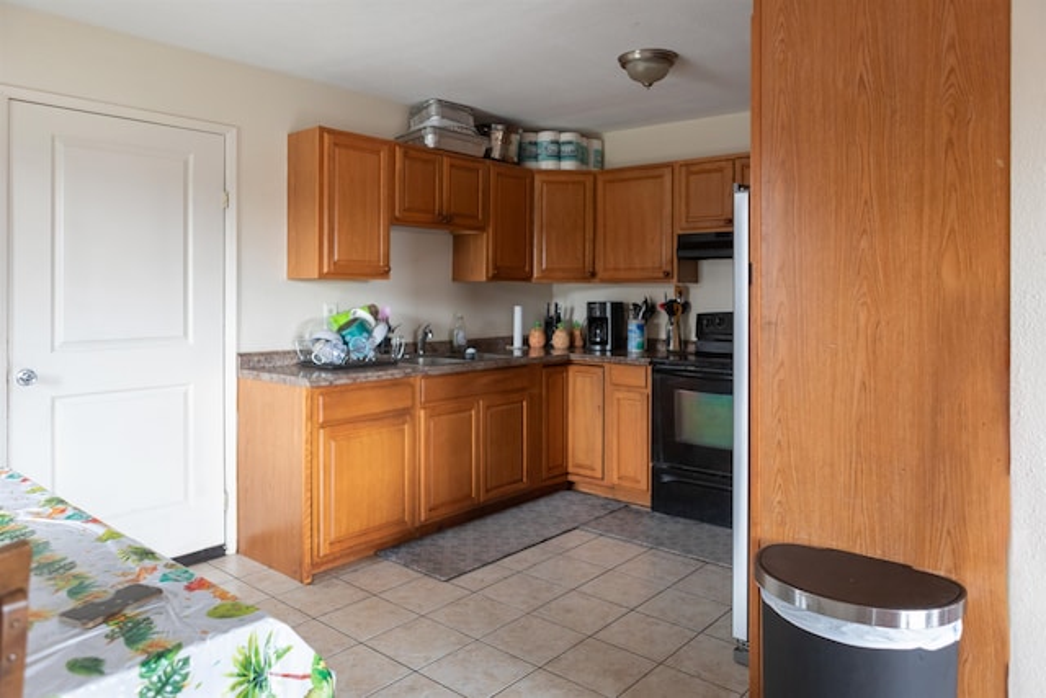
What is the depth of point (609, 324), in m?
4.855
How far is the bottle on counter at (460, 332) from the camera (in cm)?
455.1
